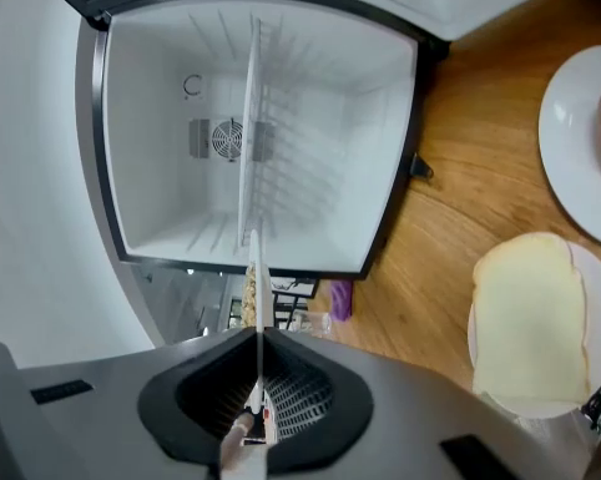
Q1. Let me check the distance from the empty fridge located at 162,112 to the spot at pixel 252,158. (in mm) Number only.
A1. 217

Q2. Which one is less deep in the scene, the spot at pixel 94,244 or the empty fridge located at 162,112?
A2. empty fridge located at 162,112

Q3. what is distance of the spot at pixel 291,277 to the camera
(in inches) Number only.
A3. 12.5

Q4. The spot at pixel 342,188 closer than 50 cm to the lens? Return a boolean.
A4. True

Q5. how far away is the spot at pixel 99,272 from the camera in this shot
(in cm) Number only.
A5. 107.0

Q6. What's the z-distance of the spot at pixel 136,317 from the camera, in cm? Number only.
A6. 141.0

